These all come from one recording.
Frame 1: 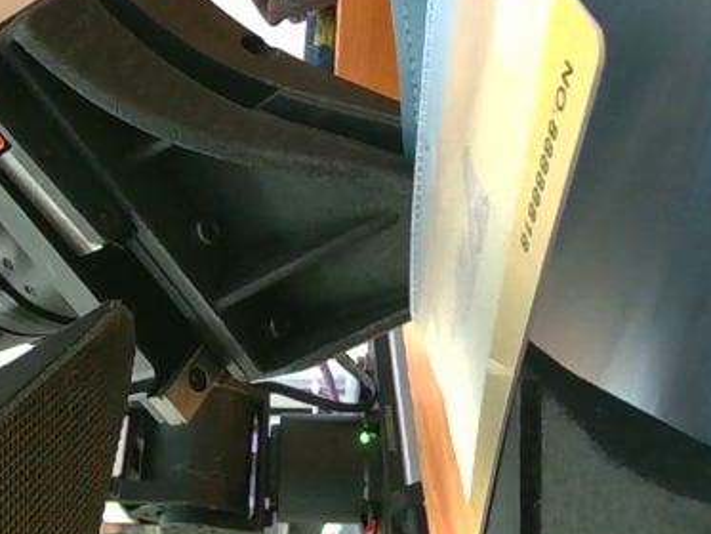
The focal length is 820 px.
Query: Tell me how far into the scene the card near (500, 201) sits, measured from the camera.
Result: Approximately 10.9cm.
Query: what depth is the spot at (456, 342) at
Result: Somewhere near 13.9cm.
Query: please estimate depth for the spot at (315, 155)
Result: Its depth is about 17.0cm.
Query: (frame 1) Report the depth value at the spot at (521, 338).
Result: Estimated at 10.4cm.
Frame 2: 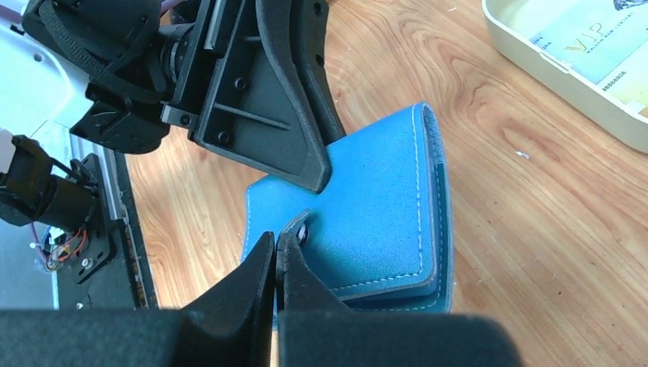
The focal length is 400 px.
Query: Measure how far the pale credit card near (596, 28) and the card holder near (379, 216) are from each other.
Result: Looks like 26.5cm.
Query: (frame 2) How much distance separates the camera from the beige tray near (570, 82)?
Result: It's roughly 26.8cm from the lens.
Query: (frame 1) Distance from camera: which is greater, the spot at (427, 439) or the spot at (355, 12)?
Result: The spot at (427, 439), I'd say.
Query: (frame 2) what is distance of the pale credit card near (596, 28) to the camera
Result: Looks like 30.3cm.
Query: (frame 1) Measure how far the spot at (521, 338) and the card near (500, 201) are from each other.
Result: It comes to 1.8cm.
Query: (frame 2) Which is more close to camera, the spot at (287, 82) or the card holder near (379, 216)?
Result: The card holder near (379, 216) sits closer.
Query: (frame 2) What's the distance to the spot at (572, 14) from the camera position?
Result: 31.7cm, roughly.
